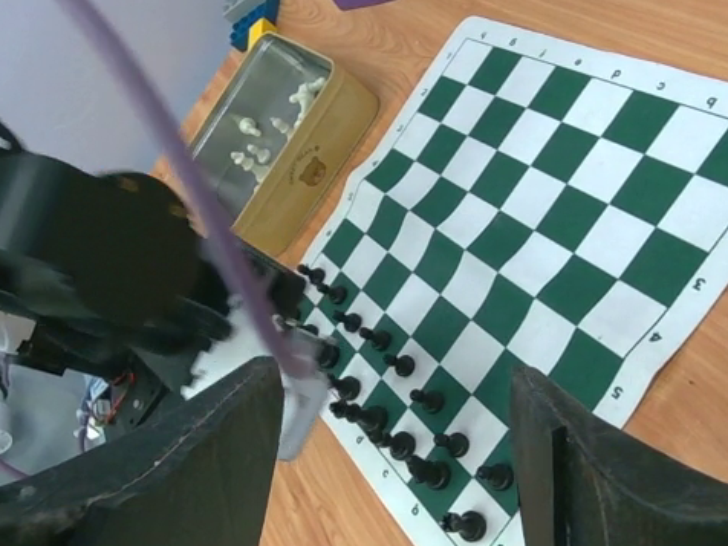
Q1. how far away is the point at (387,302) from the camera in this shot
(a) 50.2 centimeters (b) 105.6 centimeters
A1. (a) 50.2 centimeters

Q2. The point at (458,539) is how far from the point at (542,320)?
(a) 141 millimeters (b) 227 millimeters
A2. (a) 141 millimeters

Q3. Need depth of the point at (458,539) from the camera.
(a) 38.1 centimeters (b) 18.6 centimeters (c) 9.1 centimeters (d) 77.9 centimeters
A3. (a) 38.1 centimeters

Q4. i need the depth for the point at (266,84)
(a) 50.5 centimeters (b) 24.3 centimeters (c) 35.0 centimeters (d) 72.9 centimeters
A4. (d) 72.9 centimeters

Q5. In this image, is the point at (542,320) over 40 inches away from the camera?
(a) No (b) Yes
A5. (a) No

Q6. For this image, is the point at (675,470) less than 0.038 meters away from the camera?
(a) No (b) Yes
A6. (a) No

